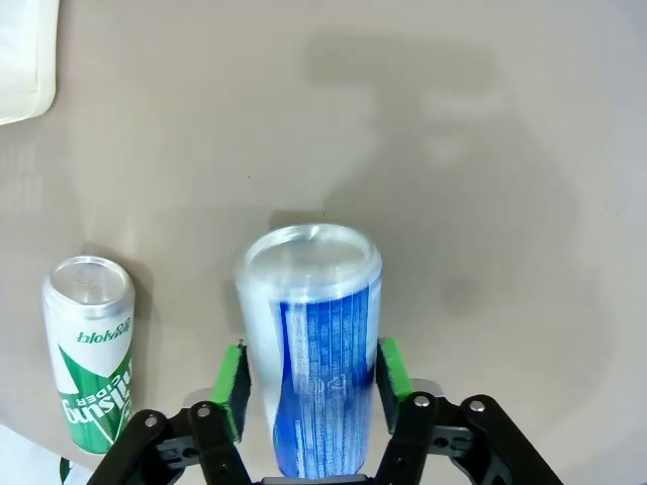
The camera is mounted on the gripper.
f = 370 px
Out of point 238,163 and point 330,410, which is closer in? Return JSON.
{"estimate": "point 330,410"}
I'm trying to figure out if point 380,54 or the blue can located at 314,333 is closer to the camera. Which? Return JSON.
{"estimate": "blue can located at 314,333"}
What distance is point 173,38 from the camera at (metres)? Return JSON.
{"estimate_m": 0.137}
